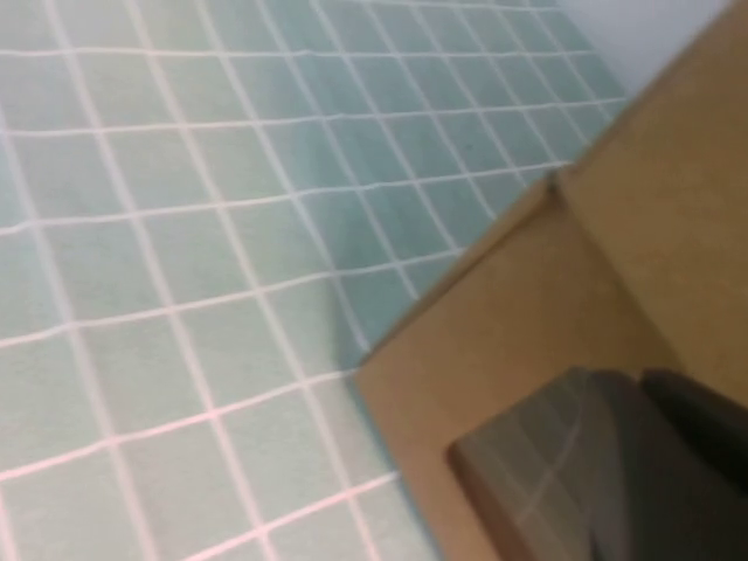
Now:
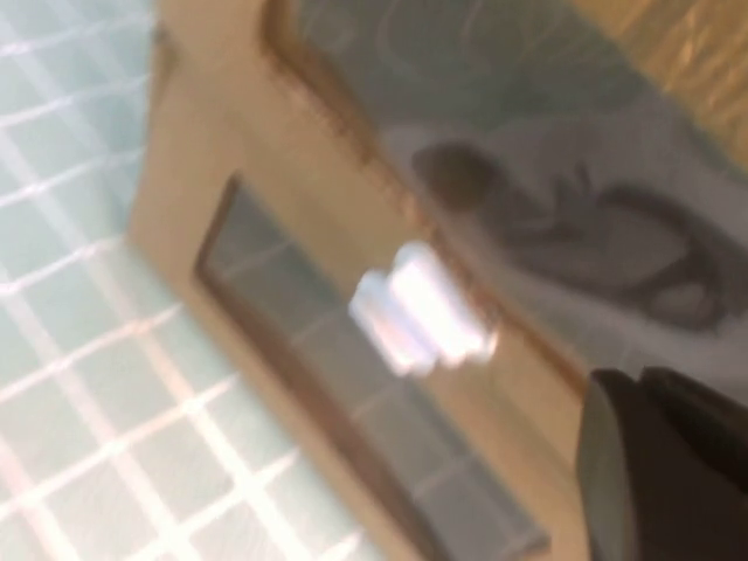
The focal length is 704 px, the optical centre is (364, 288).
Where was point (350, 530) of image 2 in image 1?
out of view
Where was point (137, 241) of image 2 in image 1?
[366, 384]
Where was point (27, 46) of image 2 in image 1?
[263, 131]
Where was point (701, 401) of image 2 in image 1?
on the gripper
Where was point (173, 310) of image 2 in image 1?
[388, 476]
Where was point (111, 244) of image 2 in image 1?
[329, 378]
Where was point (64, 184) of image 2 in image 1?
[287, 295]
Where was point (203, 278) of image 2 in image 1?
[452, 457]
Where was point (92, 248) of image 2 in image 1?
[309, 379]
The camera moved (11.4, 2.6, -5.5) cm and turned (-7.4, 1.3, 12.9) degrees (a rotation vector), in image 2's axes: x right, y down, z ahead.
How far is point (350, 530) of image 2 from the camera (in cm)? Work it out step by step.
Match in image 1: out of view, so can't triangulate
Estimated depth: about 33.2 cm
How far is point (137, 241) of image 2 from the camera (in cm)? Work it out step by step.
Match in image 1: (366, 384)
Lens distortion: small
Corrected for the turn = (366, 384) rotated by (7.4, -1.3, -12.9) degrees = (361, 292)
Disparity in x = 361 - 137 = 224 px
Pixels from centre = 361 - 364 = -3 px
Depth = (focal length * move right - pixels from centre * move ahead) / disparity = (704 * 11.4 - (-3) * (-5.5)) / 224 = (8025.6 - 16.5) / 224 = 8009.1 / 224 = 35.8 cm
